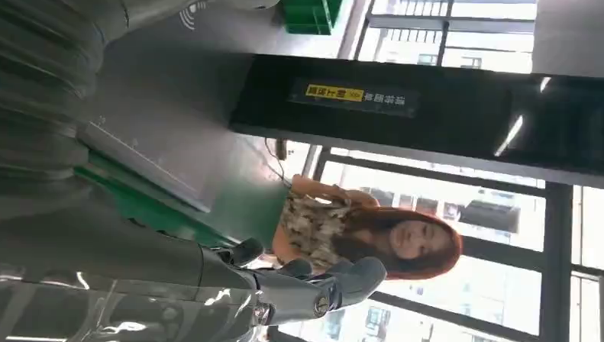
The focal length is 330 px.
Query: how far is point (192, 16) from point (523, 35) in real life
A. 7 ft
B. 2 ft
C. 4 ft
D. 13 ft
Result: D
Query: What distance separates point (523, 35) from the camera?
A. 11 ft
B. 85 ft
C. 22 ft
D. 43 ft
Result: A
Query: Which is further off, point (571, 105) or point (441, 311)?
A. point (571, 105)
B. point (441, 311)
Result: B
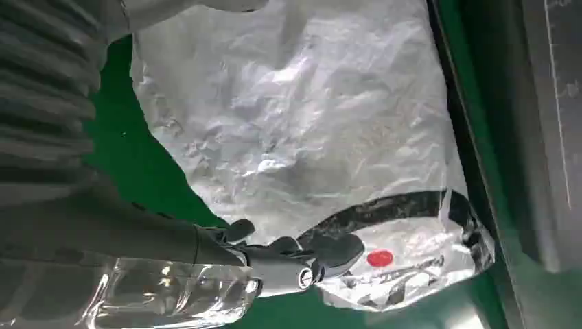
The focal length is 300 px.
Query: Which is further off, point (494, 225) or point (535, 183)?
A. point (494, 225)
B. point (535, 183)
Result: A
